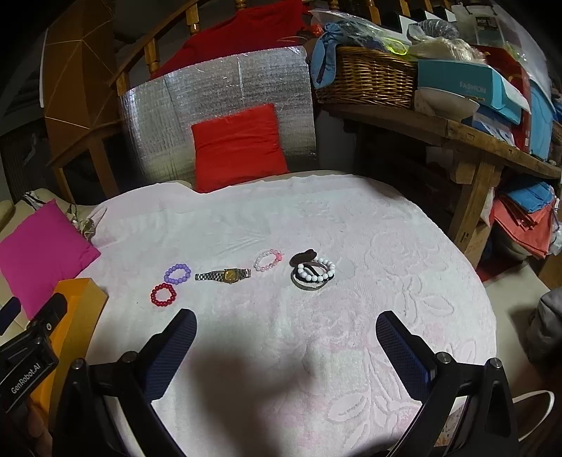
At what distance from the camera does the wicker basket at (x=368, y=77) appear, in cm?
49.3
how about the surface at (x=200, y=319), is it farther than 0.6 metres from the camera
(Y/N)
N
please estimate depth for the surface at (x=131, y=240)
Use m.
0.553
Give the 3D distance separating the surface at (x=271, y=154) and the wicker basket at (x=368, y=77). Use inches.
20.1
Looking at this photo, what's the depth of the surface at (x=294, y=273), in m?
0.362
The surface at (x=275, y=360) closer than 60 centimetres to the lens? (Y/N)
Y
